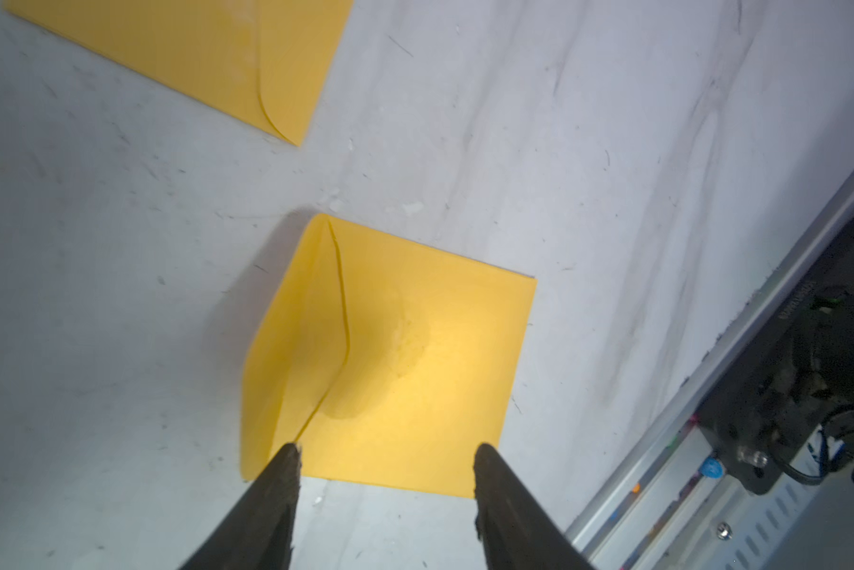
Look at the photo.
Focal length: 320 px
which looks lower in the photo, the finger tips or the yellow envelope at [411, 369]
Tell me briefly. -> The finger tips are lower in the photo.
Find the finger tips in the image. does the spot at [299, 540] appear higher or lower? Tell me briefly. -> The spot at [299, 540] is lower in the image.
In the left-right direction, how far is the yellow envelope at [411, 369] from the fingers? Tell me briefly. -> For the yellow envelope: 1.0 centimeters to the right.
